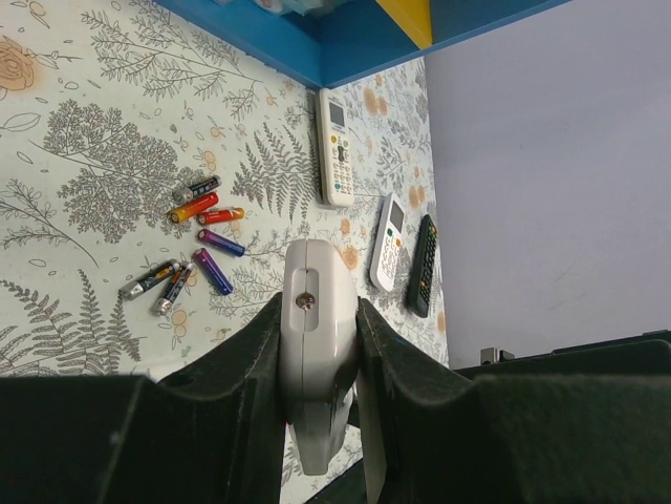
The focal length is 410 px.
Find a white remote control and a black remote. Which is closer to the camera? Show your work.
White remote control: at (331, 126), depth: about 45.7 cm
Black remote: at (417, 299), depth: about 62.0 cm
Compare the depths: 45.7 < 62.0
Closer: white remote control
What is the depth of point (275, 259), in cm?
39.6
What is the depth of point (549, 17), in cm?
72.4
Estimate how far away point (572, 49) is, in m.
0.704
